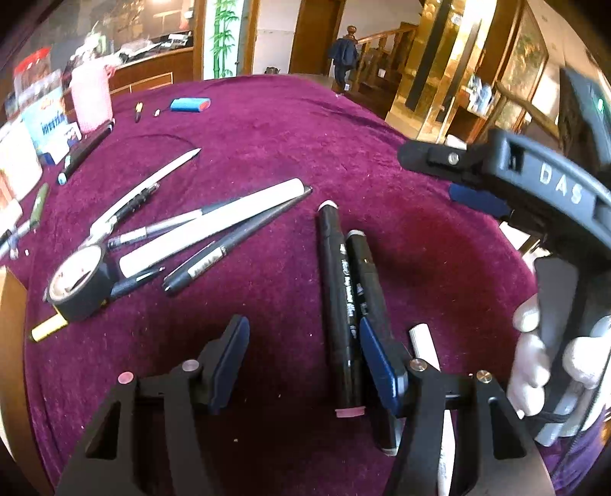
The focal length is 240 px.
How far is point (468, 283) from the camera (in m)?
0.170
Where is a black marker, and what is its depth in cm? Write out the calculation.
Location: (340, 310)
Edges: (325, 310), (355, 306)
Size in the image = sqrt((355 - 325)^2 + (310 - 306)^2) = 30 px
True size: about 1.7 cm
Depth = focal length * true size / size in the image = 240 * 1.7 / 30 = 13.6 cm
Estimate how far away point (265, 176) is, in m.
0.211
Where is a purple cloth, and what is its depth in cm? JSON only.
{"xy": [450, 272], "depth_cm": 17.4}
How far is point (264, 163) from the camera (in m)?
0.225
